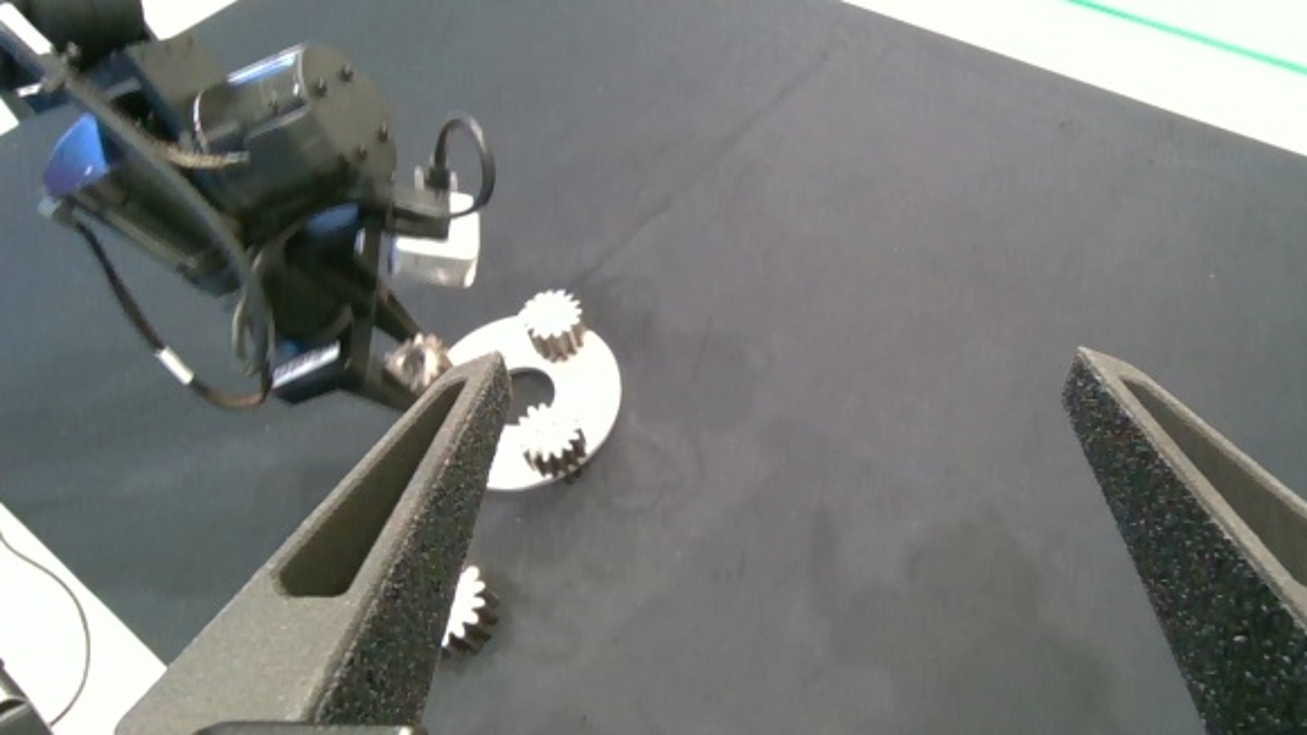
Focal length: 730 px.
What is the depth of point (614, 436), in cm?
49.8
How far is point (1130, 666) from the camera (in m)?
0.409
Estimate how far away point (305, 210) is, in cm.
32.5
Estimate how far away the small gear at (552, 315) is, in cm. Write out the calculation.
Actual size ≈ 4.6 cm
Opposite edges: (543, 295), (569, 354)
Apparent size = √((569 - 543)² + (354 - 295)²) = 64 px
Depth = focal length × actual size / apparent size = 730 × 4.6 / 64 = 52.5 cm
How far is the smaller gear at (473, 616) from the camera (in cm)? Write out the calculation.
Actual size ≈ 4.2 cm
Opposite edges: (464, 653), (483, 581)
Apparent size = √((483 - 464)² + (653 - 581)²) = 74 px
Depth = focal length × actual size / apparent size = 730 × 4.2 / 74 = 41.4 cm
